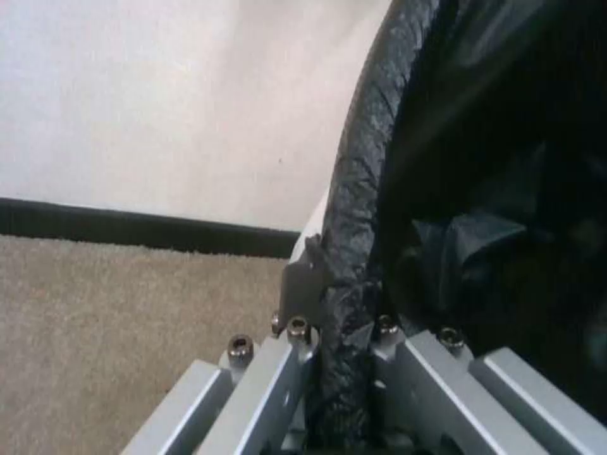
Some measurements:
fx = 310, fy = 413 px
distance between pixel x=279, y=125 and pixel x=165, y=308 (cm): 28
pixel x=20, y=227 camera depth (cm): 47
farther target (pixel x=235, y=210, pixel x=165, y=308): pixel x=235, y=210
pixel x=235, y=210 / pixel x=20, y=227 distance (cm): 33
depth reading for pixel x=174, y=360 (cm): 44
distance from pixel x=282, y=170 to pixel x=174, y=360 (cm): 28
pixel x=279, y=125 distance from lens (cm): 49
depth at pixel x=282, y=170 (cm): 54
